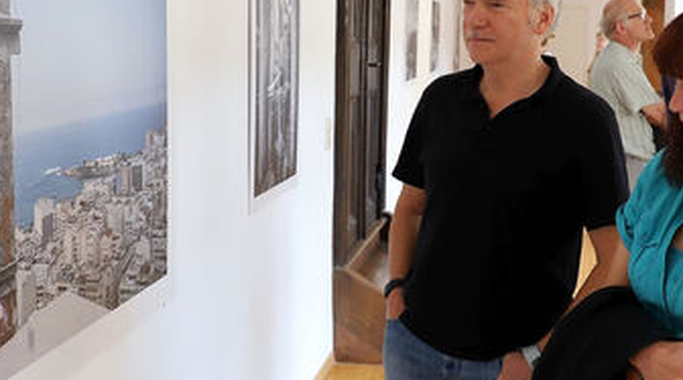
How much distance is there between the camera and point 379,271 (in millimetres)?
5633

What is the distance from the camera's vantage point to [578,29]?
51.5ft

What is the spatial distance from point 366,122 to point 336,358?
157cm

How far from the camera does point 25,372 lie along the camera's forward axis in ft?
5.97

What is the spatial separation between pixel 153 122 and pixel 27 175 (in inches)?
23.4

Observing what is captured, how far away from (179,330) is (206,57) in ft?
2.64

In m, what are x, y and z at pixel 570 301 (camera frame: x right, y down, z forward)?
(0.51, 0.25, 2.10)

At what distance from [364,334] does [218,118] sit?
243 cm

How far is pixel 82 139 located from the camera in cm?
193

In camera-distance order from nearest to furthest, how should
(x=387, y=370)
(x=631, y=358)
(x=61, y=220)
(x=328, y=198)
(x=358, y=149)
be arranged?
1. (x=631, y=358)
2. (x=61, y=220)
3. (x=387, y=370)
4. (x=328, y=198)
5. (x=358, y=149)

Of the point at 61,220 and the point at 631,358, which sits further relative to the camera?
the point at 61,220

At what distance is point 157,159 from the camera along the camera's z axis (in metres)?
2.36

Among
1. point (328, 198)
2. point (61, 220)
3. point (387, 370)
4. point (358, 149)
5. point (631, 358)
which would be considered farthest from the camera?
point (358, 149)

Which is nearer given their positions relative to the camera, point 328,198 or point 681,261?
point 681,261

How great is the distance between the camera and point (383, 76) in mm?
6415

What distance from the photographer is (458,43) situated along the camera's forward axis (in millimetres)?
14702

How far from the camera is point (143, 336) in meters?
2.40

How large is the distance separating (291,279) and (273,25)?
1.16 m

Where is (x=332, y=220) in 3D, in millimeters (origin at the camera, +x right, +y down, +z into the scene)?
(-48, 159, 4912)

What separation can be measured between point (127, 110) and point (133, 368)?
668 millimetres

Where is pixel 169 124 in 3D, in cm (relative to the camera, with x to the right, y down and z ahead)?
(-46, -17, 247)

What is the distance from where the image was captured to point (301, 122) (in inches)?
161

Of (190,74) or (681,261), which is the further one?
(190,74)
